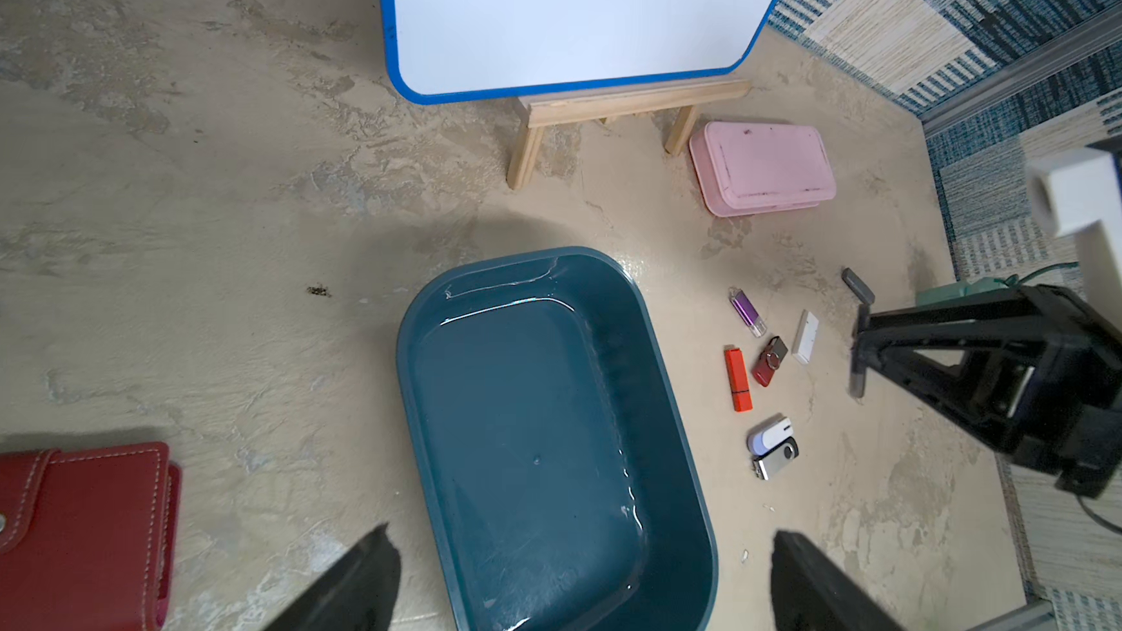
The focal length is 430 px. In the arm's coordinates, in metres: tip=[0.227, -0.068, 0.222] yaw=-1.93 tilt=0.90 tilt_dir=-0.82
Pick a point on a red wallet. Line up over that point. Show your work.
Red wallet: pixel (82, 510)
Going straight down, the gripper lands at: (432, 493)
Offset right in the image ~ -0.147 m
Offset up in the image ~ -0.001 m
Image right, in the arm's axes = (cos(yaw), sin(yaw)) = (cos(-1.93), sin(-1.93)) = (-0.352, -0.936)
Image up, in the arm's axes = (-sin(yaw), cos(yaw)) = (0.936, -0.352)
Move = offset right * image right + offset up * image up = -0.147 * (-0.352, -0.936) + (-0.001) * (0.936, -0.352) = (0.051, 0.138) m
Target = tip + move = (0.227, -0.068) + (0.051, 0.138) = (0.278, 0.070) m
Length of the move = sqrt(0.051**2 + 0.138**2) = 0.147 m
Lined up to begin with (within 0.02 m)? 0.147 >= 0.02, so no
